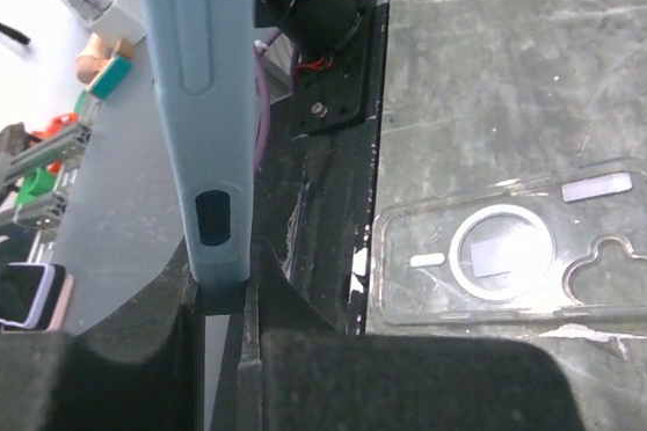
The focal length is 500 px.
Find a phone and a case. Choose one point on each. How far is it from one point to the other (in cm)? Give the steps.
Phone: at (28, 290), depth ~ 60.5 cm
Case: at (547, 247), depth ~ 25.9 cm
Gap in the image plane ~ 43.4 cm
Depth gap = 60.5 - 25.9 = 34.6 cm
Distance = sqrt(gap in the image plane**2 + depth gap**2) = sqrt(43.4**2 + 34.6**2) = 55.5 cm
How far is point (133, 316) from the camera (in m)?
0.086
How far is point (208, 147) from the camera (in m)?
0.072
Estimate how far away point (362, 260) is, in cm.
33.5
